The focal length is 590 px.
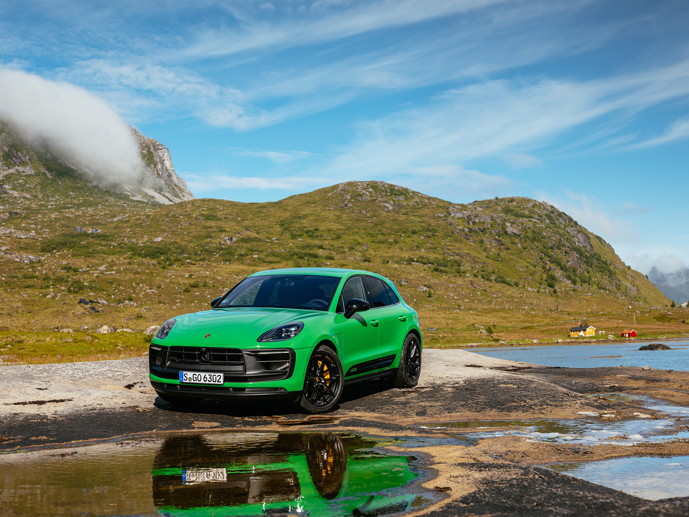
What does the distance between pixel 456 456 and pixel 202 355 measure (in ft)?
12.0

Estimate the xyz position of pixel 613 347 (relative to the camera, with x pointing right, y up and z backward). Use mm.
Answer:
(23235, -7710, -51019)

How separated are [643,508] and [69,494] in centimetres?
400

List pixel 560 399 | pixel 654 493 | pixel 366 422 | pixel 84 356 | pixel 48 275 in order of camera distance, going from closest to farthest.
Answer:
pixel 654 493, pixel 366 422, pixel 560 399, pixel 84 356, pixel 48 275

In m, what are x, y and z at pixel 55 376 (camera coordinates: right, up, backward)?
(-5.04, -2.07, -10.10)

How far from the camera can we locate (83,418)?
7.38 meters

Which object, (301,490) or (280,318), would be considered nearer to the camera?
(301,490)

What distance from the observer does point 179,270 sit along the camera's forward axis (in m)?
77.3

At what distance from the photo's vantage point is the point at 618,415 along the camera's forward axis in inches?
313

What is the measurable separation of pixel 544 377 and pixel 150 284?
63.3 metres

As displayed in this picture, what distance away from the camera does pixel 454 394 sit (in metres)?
9.73

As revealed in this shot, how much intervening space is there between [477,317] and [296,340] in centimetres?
7476

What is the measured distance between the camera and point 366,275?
10.3 metres

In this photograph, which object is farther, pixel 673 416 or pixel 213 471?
pixel 673 416

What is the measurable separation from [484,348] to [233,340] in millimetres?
49635

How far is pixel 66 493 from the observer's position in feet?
14.1

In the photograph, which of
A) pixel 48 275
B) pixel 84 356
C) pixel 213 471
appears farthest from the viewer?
pixel 48 275

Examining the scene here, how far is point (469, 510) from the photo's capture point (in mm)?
3743

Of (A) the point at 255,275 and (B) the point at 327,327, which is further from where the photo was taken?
(A) the point at 255,275

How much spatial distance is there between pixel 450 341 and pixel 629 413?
51055 millimetres

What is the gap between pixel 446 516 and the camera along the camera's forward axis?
3.62 m

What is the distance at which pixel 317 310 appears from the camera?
8732mm

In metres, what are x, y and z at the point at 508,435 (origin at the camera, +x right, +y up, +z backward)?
(1.85, -2.00, -6.60)
